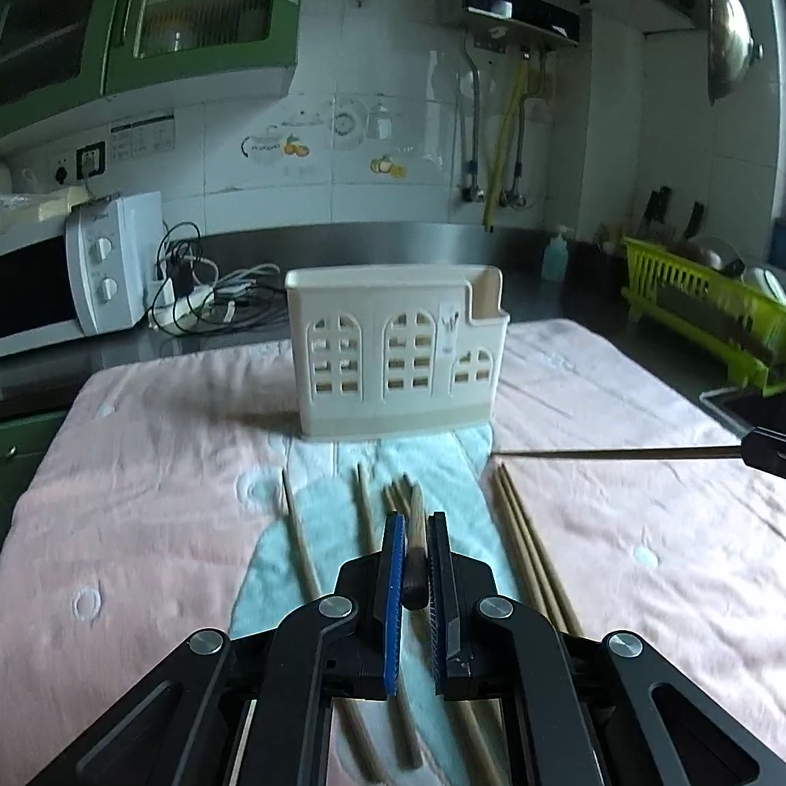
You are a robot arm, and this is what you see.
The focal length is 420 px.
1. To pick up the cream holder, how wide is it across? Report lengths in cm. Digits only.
18.8
